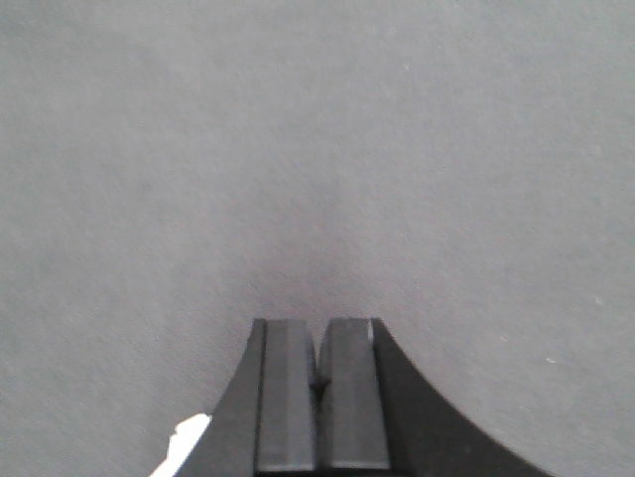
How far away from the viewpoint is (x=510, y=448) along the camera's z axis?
270mm

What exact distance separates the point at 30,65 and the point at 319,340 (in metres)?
0.363

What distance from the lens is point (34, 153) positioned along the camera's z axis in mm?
388

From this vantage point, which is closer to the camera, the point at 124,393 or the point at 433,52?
the point at 124,393

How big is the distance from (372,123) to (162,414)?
0.846 ft

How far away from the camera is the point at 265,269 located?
33.0 centimetres

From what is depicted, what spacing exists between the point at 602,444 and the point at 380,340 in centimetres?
23.9

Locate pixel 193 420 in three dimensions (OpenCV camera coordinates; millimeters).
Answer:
(-70, 113, 281)

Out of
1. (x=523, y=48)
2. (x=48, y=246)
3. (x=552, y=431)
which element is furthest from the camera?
(x=523, y=48)

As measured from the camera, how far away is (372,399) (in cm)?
8.7

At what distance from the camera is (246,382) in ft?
0.294

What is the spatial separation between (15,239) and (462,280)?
1.014 feet

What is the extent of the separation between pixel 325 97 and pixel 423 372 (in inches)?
9.21

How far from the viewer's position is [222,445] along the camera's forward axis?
0.241 feet

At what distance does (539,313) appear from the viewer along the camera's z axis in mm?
310

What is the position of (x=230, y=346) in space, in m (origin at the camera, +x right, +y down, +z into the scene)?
(-0.053, 0.076, 0.303)

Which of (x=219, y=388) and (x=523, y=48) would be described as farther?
(x=523, y=48)

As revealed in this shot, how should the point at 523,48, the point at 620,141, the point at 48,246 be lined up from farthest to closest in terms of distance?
1. the point at 523,48
2. the point at 620,141
3. the point at 48,246

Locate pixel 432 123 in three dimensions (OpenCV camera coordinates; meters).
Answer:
(0.092, -0.080, 0.394)

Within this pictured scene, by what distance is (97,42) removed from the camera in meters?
0.454

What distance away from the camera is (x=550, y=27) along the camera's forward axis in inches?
17.70

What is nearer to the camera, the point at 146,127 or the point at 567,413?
the point at 567,413

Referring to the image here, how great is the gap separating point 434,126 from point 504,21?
0.149 meters
